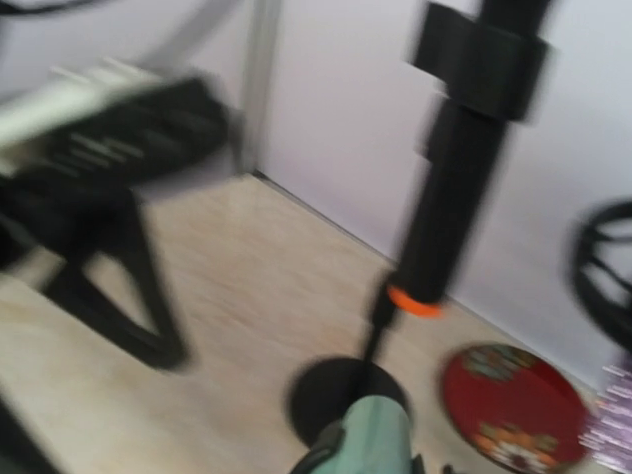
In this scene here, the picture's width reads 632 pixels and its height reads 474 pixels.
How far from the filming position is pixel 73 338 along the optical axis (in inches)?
17.09

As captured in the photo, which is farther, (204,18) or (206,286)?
(204,18)

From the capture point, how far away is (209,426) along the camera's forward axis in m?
0.39

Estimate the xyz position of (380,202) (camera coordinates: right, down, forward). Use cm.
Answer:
(8.4, -4.5, 66.0)

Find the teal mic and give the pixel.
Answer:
(369,437)

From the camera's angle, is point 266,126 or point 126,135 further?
point 266,126

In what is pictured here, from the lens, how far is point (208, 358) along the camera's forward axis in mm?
451

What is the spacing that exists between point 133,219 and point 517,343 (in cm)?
48.8

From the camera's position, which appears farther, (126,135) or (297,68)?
(297,68)

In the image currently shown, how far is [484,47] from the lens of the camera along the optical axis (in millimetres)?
218

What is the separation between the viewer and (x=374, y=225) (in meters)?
0.68

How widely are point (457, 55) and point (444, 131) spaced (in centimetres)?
4.0

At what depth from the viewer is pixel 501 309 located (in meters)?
0.59

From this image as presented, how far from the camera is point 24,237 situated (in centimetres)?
15.0

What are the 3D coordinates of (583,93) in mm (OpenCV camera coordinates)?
(260, -140, 453)

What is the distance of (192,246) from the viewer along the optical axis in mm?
585

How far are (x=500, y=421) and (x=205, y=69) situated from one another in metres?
0.55

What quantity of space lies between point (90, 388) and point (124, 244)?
25.5cm
